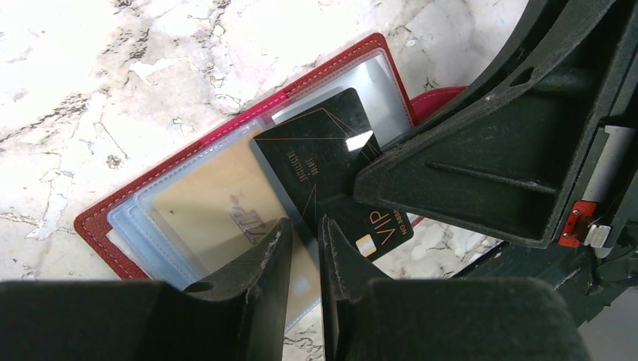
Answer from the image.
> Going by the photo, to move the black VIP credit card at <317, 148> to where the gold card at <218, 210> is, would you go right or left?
left
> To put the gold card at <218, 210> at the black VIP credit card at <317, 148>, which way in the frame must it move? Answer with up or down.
up
